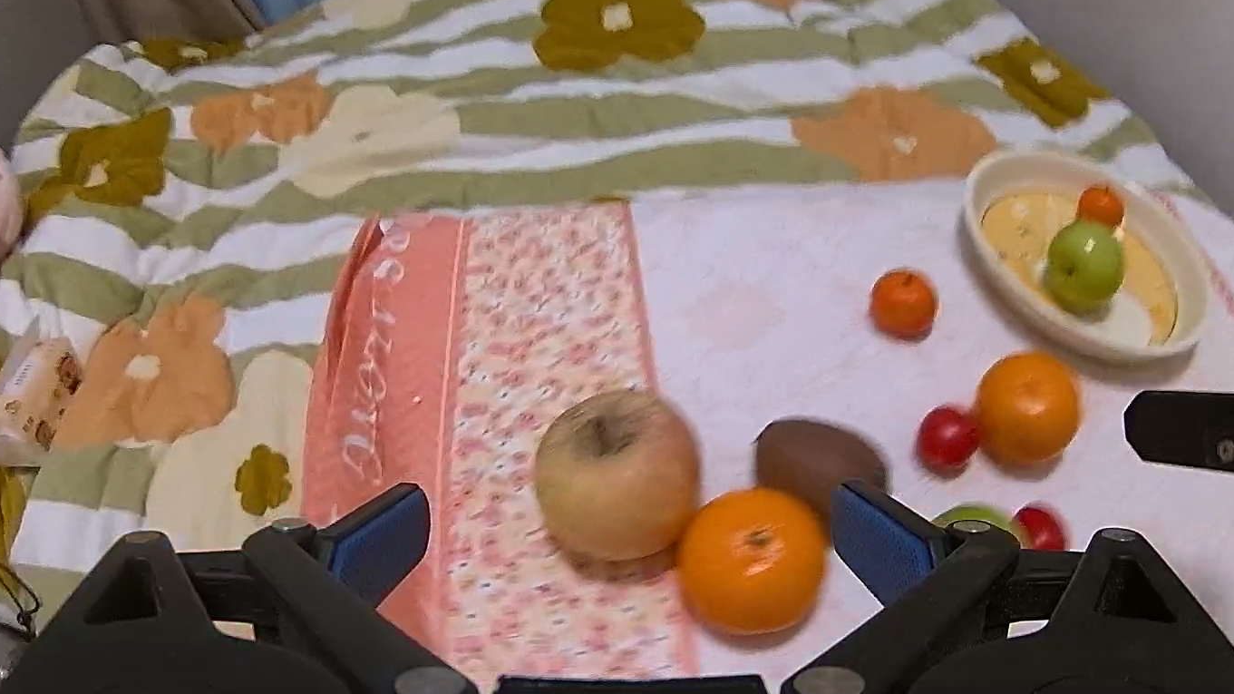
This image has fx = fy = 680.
Setting something down next to the kiwi but not between the kiwi and the pale apple, which side of the kiwi should it go, left or right? Answer: Right
Which side of the pale apple, right or left in the image, would need padding to protect it from a sideways knock against the kiwi? Answer: Right
If you're looking at the orange located at 752,561 in the image and want to look at the cherry tomato located at 1042,526 next, which way do you shift your gaze, left or right? Answer: Right
